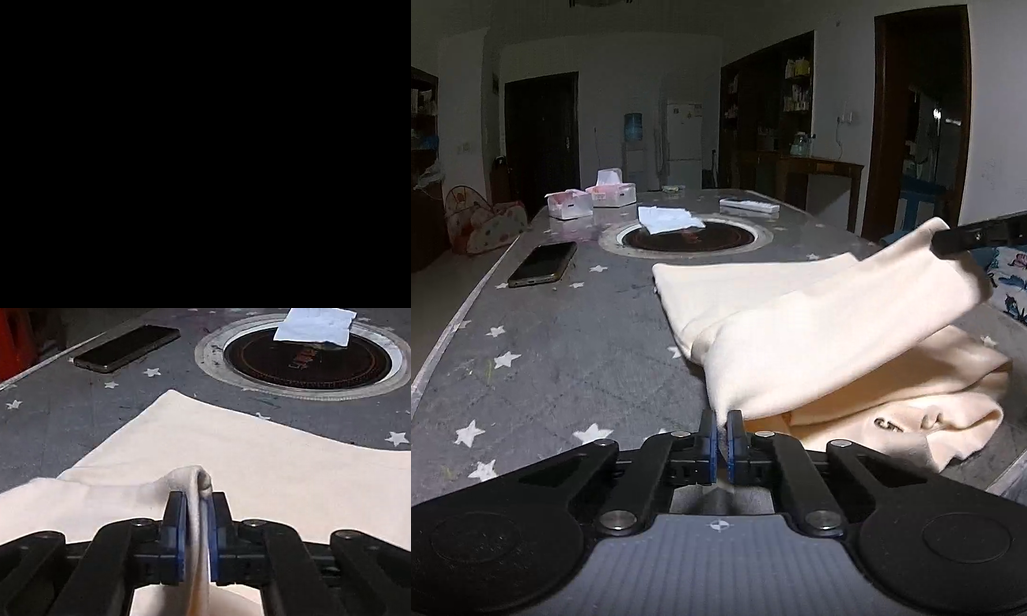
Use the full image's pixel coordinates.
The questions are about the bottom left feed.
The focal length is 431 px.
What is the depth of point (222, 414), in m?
0.439
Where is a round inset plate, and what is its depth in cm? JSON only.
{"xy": [305, 360], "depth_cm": 58.5}
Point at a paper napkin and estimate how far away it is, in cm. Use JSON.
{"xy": [316, 323], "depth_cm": 69.1}
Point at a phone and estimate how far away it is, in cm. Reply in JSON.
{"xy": [127, 348], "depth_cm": 62.9}
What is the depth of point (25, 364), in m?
2.117
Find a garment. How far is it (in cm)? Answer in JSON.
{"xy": [311, 444], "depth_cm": 38.1}
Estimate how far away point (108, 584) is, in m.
0.071
